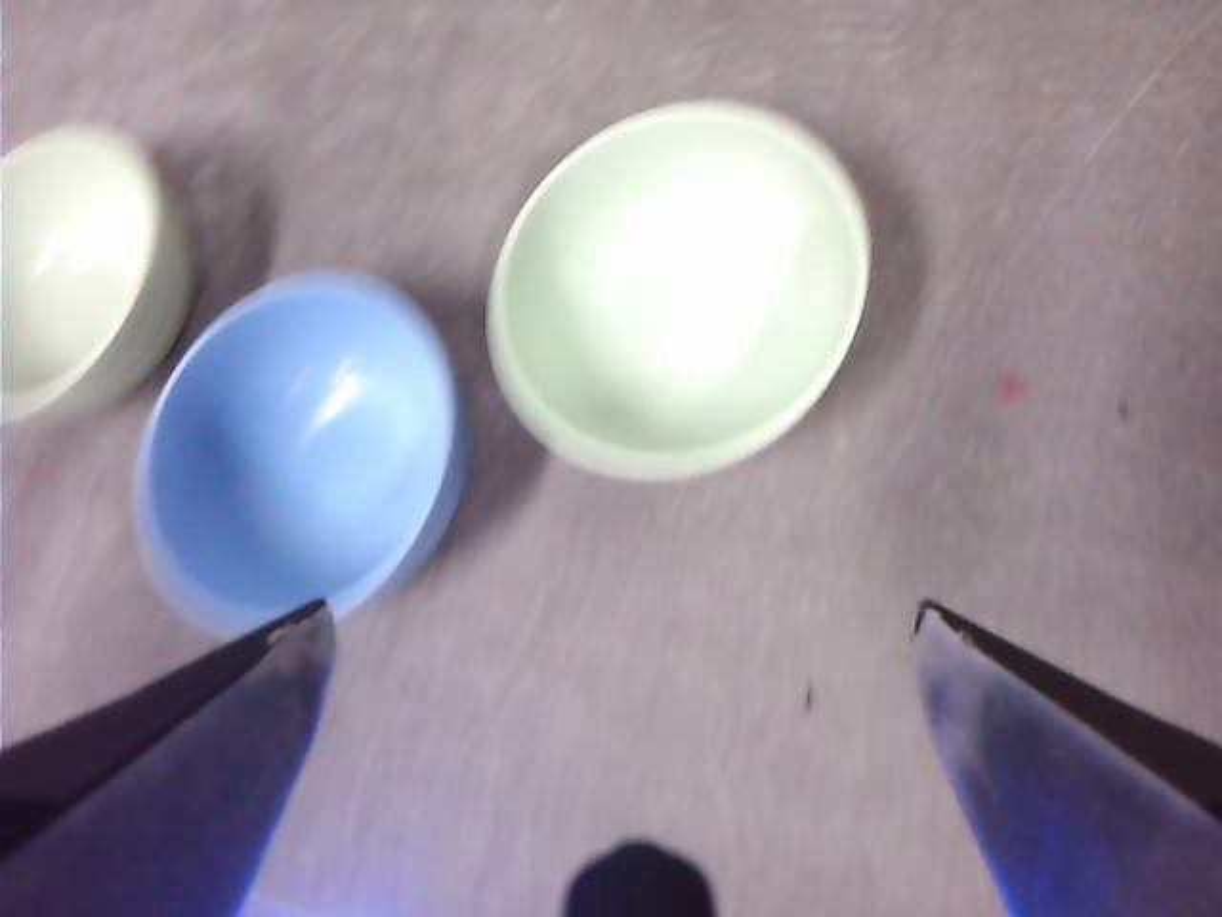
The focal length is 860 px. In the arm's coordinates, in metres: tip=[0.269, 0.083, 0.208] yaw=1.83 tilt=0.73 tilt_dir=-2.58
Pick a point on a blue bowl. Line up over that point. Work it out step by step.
Blue bowl: at (298, 446)
Spot straight below the gripper: (756, 694)
Error right in the image: about -0.202 m
Error up in the image: about 0.108 m
Image right, in the arm's axes = (cos(yaw), sin(yaw)) = (cos(1.83), sin(1.83)) = (-0.256, 0.967)
Image up, in the arm's axes = (-sin(yaw), cos(yaw)) = (-0.967, -0.256)
Move = error right * image right + error up * image up = -0.202 * (-0.256, 0.967) + 0.108 * (-0.967, -0.256) = (-0.053, -0.223) m
New position = tip + move = (0.269, 0.083) + (-0.053, -0.223) = (0.216, -0.140) m
Length of the move = sqrt((-0.053)^2 + (-0.223)^2) = 0.229 m
Lined up before moving (within 0.02 m)? 0.229 >= 0.02, so no
